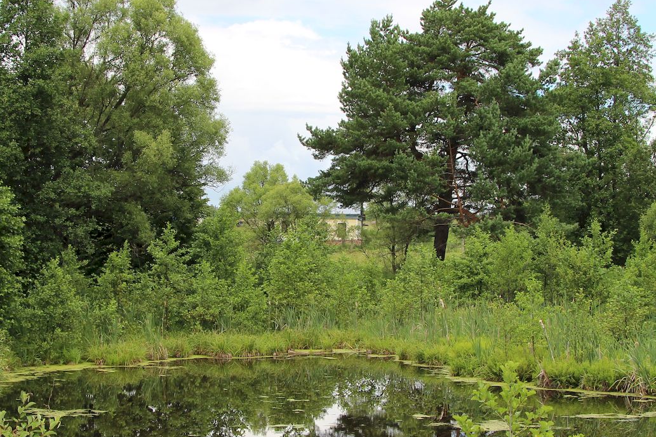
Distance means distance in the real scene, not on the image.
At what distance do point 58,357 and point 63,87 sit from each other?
9263 millimetres

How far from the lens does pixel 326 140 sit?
27.7 m

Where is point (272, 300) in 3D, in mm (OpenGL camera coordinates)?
(-1379, -2027, -18259)

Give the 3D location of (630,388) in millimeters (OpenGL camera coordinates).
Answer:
(4552, -2569, -11377)

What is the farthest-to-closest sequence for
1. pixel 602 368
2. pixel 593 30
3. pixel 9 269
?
pixel 593 30, pixel 9 269, pixel 602 368

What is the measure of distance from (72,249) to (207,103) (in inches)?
371

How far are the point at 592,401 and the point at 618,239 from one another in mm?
24309

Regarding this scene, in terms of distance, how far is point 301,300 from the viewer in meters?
18.2

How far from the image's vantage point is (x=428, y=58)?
28.0 metres

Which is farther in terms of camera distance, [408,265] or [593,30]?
[593,30]

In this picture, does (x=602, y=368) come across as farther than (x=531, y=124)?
No

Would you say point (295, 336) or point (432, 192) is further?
point (432, 192)

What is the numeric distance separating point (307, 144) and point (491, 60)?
294 inches

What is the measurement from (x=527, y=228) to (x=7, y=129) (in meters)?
17.5

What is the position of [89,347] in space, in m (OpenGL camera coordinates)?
(-5.14, -2.79, -15.62)

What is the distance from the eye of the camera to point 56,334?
1520cm

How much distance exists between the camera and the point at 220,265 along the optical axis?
70.3 feet

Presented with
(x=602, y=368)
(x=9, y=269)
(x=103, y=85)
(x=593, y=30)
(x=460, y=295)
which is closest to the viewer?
(x=602, y=368)

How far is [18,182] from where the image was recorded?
2048 cm

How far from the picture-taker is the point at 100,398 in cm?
1160

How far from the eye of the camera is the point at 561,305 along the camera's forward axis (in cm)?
1525

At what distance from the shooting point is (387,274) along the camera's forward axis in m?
26.6

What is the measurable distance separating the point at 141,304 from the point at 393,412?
8688mm
